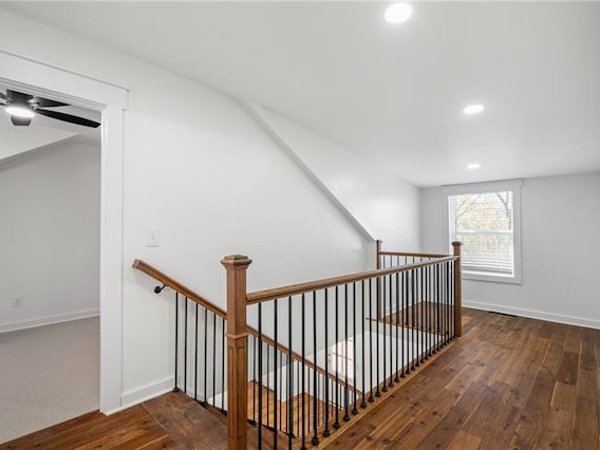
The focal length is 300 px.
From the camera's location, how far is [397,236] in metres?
5.25

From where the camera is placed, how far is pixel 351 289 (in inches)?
155

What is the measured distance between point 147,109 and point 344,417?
248 centimetres

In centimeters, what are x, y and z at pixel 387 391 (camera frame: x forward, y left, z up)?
(231, -65, -126)

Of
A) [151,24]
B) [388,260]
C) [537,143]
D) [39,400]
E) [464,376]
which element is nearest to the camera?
[151,24]

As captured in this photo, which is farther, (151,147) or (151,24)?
(151,147)

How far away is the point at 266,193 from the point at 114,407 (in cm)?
201

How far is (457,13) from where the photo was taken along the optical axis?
156 centimetres

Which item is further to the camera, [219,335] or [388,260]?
[388,260]

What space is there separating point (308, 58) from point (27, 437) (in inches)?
111

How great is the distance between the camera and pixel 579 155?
3.75 m

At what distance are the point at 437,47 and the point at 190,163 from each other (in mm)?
1860

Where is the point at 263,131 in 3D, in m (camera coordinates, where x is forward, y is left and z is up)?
(3.00, 0.36, 0.92)

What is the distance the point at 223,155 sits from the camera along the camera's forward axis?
2619 millimetres

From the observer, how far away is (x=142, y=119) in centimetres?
211

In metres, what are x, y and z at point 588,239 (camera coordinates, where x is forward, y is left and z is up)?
(4.49, -4.16, -0.21)

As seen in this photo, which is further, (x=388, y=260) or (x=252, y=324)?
(x=388, y=260)

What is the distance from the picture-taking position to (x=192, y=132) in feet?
7.89

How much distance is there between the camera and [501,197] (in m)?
5.27

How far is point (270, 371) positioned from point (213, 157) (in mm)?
2175

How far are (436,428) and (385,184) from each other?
3609 millimetres

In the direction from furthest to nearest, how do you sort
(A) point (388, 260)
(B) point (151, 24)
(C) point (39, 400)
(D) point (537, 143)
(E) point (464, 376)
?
(A) point (388, 260), (D) point (537, 143), (E) point (464, 376), (C) point (39, 400), (B) point (151, 24)

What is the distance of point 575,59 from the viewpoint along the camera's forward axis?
1904 mm
